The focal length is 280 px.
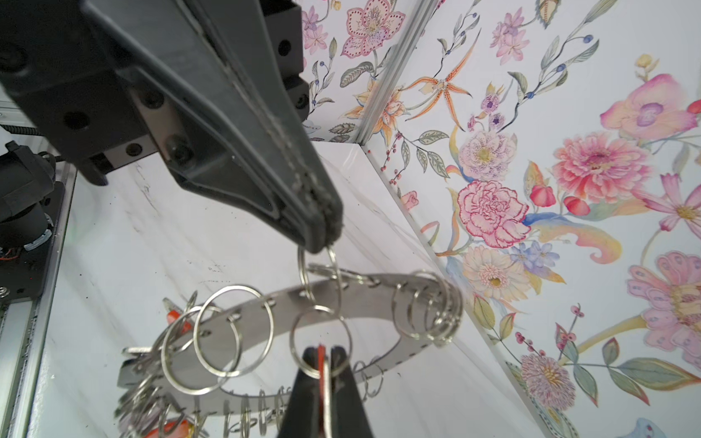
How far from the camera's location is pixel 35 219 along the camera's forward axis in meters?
0.340

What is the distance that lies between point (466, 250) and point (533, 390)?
0.909 ft

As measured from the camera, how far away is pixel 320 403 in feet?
0.238

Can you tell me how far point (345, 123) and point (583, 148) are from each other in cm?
59.5

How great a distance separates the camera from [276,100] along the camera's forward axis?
0.222 feet

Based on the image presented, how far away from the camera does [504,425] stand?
0.534 m

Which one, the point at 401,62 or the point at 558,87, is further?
the point at 401,62

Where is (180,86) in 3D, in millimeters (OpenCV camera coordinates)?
(-40, -29, 61)

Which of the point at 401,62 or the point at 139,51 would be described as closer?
the point at 139,51

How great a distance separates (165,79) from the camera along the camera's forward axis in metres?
0.062

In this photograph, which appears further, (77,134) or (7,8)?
(77,134)

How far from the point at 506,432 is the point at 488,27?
0.732 metres

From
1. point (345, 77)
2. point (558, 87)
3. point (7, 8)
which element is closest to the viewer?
point (7, 8)

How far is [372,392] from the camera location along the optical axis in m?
0.463

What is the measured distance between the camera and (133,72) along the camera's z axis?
0.069m

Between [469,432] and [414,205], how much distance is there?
1.600 ft

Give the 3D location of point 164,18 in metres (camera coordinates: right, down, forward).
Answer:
(-0.047, -0.047, 0.064)

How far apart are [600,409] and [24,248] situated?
0.933 metres

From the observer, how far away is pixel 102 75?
0.254 feet

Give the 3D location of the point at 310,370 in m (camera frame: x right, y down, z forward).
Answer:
(-0.012, 0.040, 0.082)

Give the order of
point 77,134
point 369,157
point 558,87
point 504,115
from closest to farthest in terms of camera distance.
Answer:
point 77,134, point 558,87, point 504,115, point 369,157

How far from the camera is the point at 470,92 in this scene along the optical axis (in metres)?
0.666

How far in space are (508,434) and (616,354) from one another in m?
0.214
